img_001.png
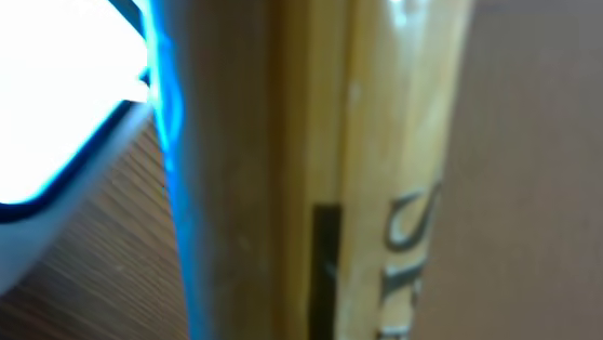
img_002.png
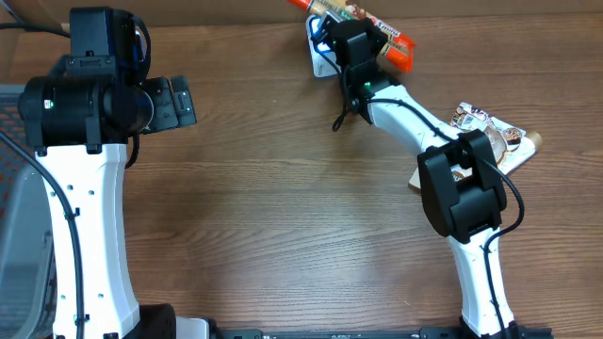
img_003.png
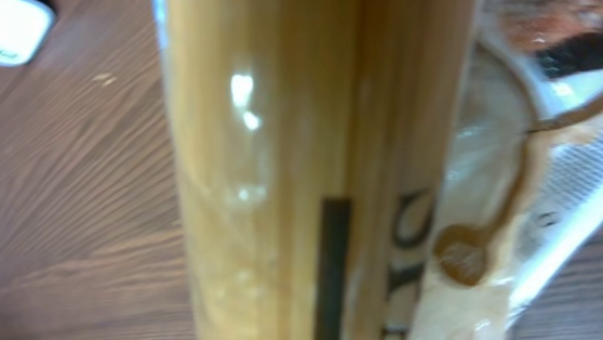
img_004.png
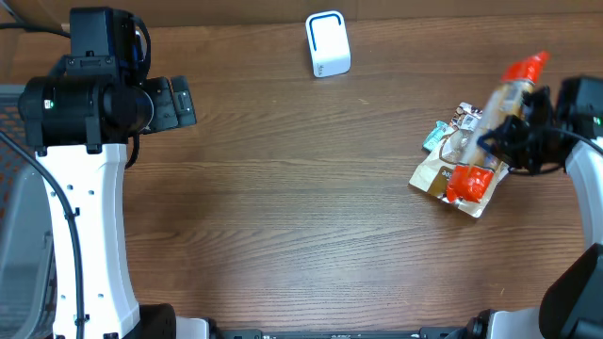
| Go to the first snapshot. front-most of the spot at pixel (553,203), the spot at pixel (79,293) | the spot at pixel (79,293) |
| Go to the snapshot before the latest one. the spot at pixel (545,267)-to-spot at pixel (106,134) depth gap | 18.8 cm |
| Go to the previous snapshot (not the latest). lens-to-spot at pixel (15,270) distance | 45.5 cm |
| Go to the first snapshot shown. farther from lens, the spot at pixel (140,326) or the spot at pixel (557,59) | the spot at pixel (140,326) |
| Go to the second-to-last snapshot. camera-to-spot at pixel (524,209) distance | 13.7 cm |
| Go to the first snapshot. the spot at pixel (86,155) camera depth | 12.1 cm |
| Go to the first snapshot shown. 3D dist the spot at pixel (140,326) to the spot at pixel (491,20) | 24.6 cm |
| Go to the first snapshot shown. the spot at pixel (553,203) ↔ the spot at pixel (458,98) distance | 10.4 cm |
